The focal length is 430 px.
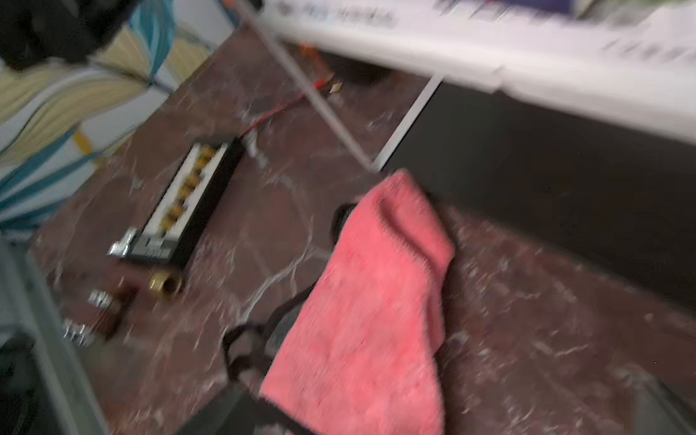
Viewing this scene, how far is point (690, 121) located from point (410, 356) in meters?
0.21

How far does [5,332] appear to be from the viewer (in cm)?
56.3

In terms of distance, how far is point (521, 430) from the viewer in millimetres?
255

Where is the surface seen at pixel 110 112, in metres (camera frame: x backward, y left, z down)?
(-0.701, 0.335, -0.150)

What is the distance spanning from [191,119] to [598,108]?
1.874ft

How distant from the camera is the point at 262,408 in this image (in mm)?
325

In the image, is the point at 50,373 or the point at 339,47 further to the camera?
the point at 50,373

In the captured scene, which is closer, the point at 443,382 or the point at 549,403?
the point at 549,403

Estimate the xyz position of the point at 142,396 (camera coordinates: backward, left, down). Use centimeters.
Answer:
(-42.5, 16.3, 13.5)

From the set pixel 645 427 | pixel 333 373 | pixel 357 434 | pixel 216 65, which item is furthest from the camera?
pixel 216 65

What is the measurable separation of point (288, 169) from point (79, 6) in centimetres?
27.9

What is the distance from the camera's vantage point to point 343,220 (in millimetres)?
391

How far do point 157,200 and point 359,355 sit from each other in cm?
35.6

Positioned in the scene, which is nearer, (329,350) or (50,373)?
(329,350)

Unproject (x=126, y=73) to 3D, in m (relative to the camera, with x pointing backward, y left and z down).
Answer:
(-0.691, 0.313, -0.202)

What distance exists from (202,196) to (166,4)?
1.171 feet

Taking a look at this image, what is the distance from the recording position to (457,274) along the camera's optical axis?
0.32 metres

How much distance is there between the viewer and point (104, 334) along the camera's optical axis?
475mm

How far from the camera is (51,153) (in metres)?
0.69

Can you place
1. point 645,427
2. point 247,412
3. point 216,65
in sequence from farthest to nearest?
point 216,65
point 247,412
point 645,427

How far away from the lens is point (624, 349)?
23.8cm

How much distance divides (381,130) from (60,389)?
1.194 ft

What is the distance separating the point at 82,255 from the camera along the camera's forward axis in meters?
0.58
